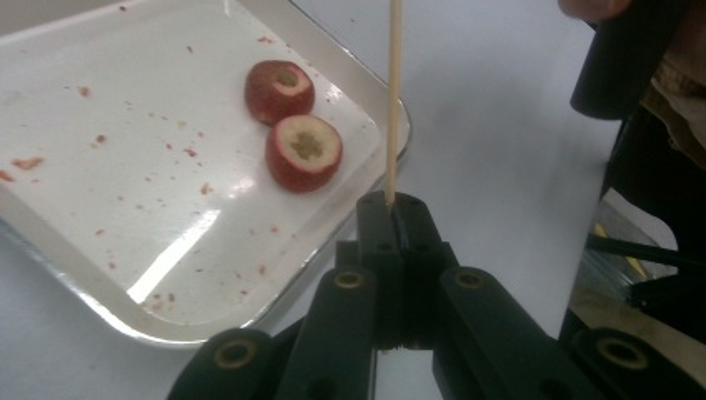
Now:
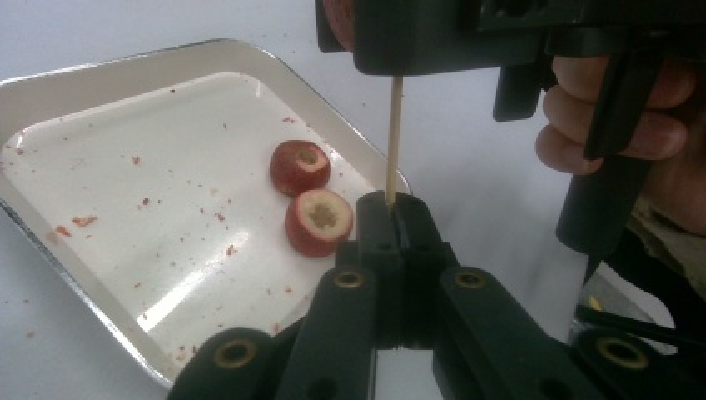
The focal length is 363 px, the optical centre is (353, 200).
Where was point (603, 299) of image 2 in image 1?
[608, 225]
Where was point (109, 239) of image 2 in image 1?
[60, 182]
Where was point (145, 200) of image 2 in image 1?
[100, 138]
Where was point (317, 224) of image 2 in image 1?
[301, 154]
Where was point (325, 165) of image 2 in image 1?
[308, 88]
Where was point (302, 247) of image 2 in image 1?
[286, 181]
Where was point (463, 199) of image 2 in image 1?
[468, 123]
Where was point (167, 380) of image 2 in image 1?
[137, 332]
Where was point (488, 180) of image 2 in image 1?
[495, 102]
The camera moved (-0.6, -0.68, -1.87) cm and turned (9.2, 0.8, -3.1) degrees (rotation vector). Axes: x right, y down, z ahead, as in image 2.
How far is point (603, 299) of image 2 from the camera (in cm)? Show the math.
Match in image 1: (608, 225)
Lens distortion: small
With the camera's turn undone = (608, 225) rotated by (-9.2, -0.8, 3.1) degrees = (604, 298)
Shift in x = 604 - 603 = 1 px, too small to triangulate
Depth ≈ 155.6 cm
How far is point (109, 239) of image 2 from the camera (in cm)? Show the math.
Match in image 1: (60, 182)
Lens distortion: small
With the camera's turn undone = (60, 182) rotated by (-9.2, -0.8, 3.1) degrees = (51, 224)
Shift in x = 51 - 109 = -58 px
Pixels from centre = 51 - 353 = -302 px
Depth = (focal length × move right - pixels from centre × move ahead) / shift = (363 × (-0.6) - (-302) × (-1.87)) / (-58) = (-217.8 - 564.74) / (-58) = -782.54 / (-58) = 13.5 cm
